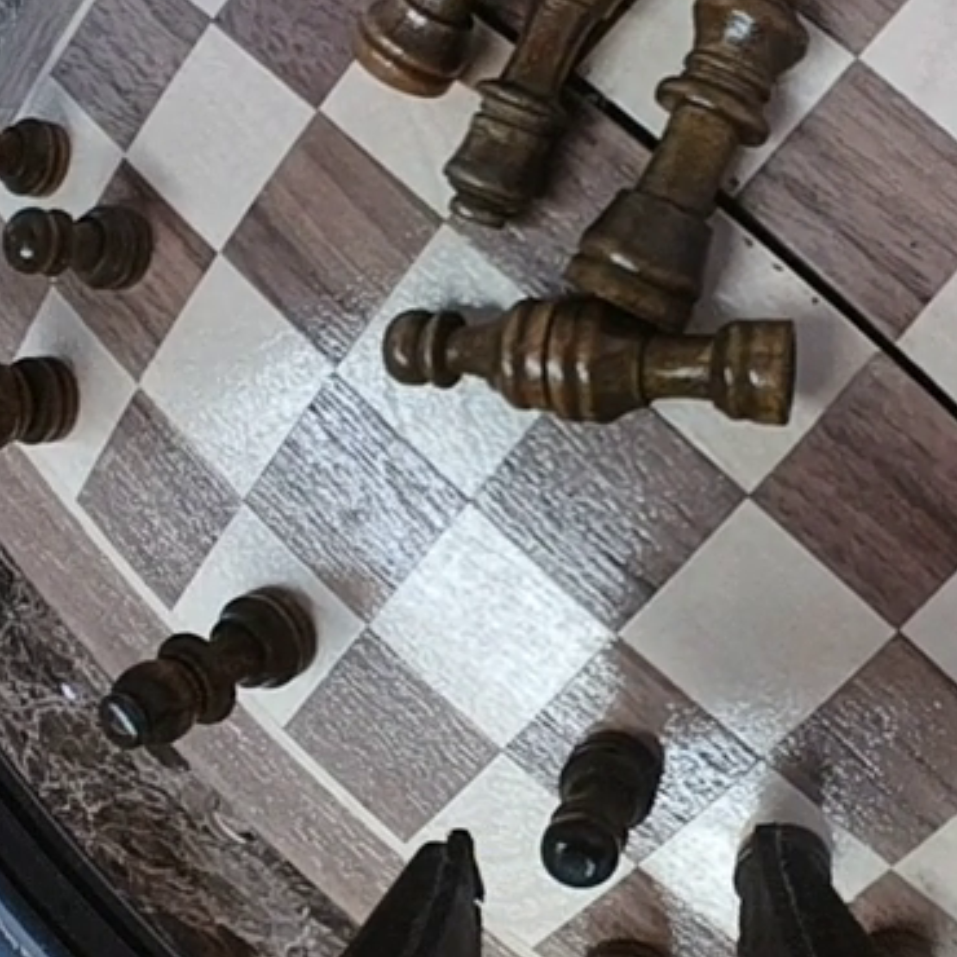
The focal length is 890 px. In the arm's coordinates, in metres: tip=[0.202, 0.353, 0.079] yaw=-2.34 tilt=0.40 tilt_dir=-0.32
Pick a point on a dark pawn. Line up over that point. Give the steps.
Dark pawn: at (259, 647)
Spot straight below the gripper: (656, 744)
Offset right in the image ≈ -0.063 m
Offset up in the image ≈ 0.013 m
Image right, in the arm's axes = (cos(yaw), sin(yaw)) = (cos(-2.34), sin(-2.34)) = (-0.696, -0.718)
Image up, in the arm's axes = (-sin(yaw), cos(yaw)) = (0.718, -0.696)
Move = offset right × image right + offset up × image up = -0.063 × (-0.696, -0.718) + 0.013 × (0.718, -0.696) = (0.053, 0.036) m
Goal = tip + move = (0.202, 0.353) + (0.053, 0.036) = (0.255, 0.389) m
Distance to move = √(0.053² + 0.036²) = 0.064 m
Lined up before the move (within 0.02 m)? 0.064 ≥ 0.02, so no
